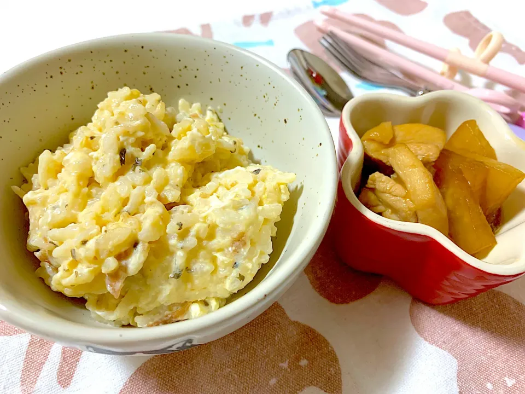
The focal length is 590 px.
The scene depth at the spoon bowl at (320, 81) is 25.1 cm.
Comparing the simmered daikon piece at (462, 209) and the metal fork, the smaller distance from the camera belongs to the simmered daikon piece.
The distance of the metal fork at (368, 67) from the spoon bowl at (320, 81) is about 2.6 cm.
The additional distance from the camera to the spot at pixel (210, 97), beyond the spot at pixel (93, 277), is 4.6 cm.
The camera is separated from the braised chicken piece at (419, 187) by 18.5 cm.
The scene depth at the spot at pixel (211, 61) is 19.8 cm.
Between the braised chicken piece at (419, 187) and the simmered daikon piece at (462, 209), the distance is 1.6 cm.
